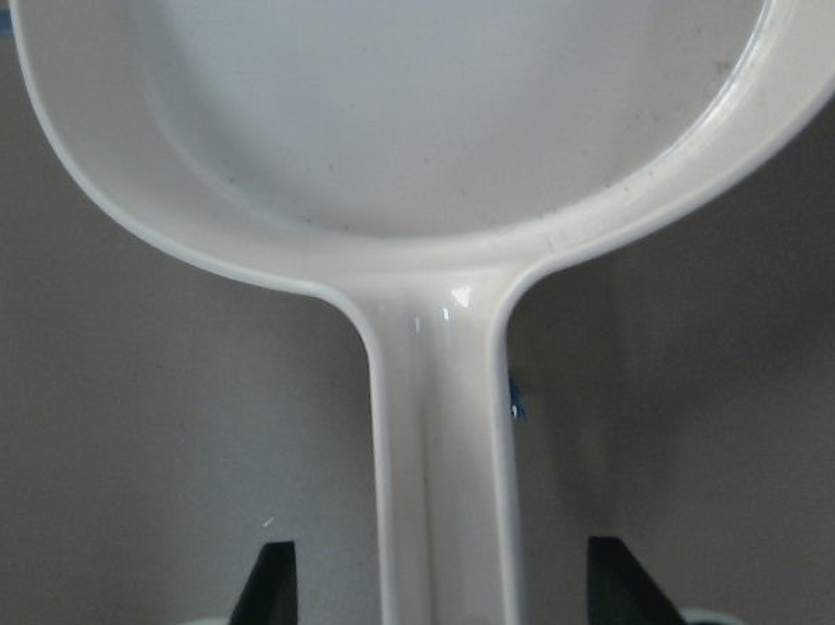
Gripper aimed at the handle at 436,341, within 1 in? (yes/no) no
